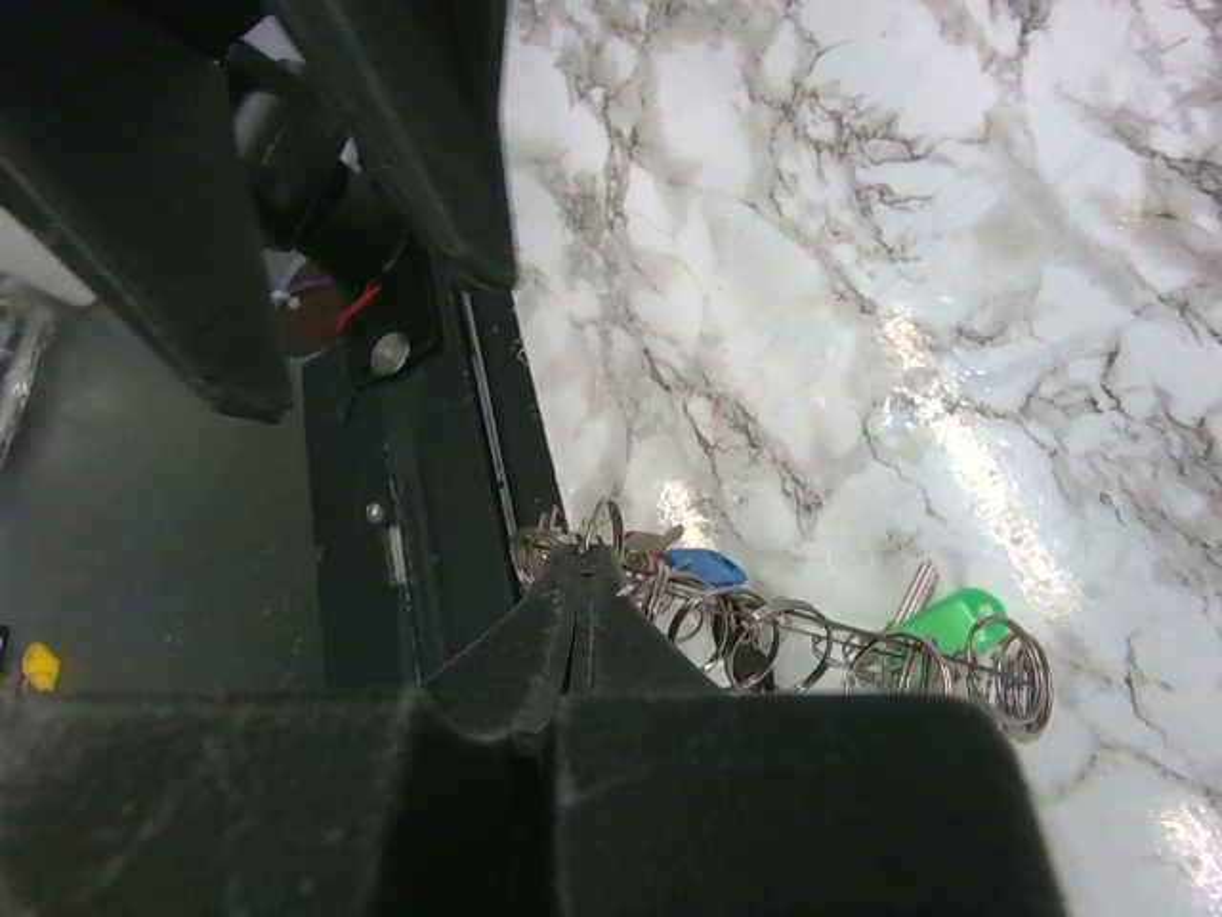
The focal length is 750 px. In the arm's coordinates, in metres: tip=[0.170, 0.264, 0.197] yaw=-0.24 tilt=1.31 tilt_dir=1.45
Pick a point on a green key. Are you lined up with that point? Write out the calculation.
Green key: pixel (949, 618)
Spot straight below the gripper: (795, 674)
Error right in the image: about 0.061 m
Error up in the image: about 0.014 m
Image right, in the arm's axes = (cos(yaw), sin(yaw)) = (cos(-0.24), sin(-0.24)) = (0.971, -0.238)
Image up, in the arm's axes = (-sin(yaw), cos(yaw)) = (0.238, 0.971)
Move = error right * image right + error up * image up = 0.061 * (0.971, -0.238) + 0.014 * (0.238, 0.971) = (0.063, -0.001) m
New position = tip + move = (0.170, 0.264) + (0.063, -0.001) = (0.233, 0.263) m
Length of the move = sqrt(0.063^2 + (-0.001)^2) = 0.063 m
Lined up (within 0.02 m)? 0.063 >= 0.02, so no
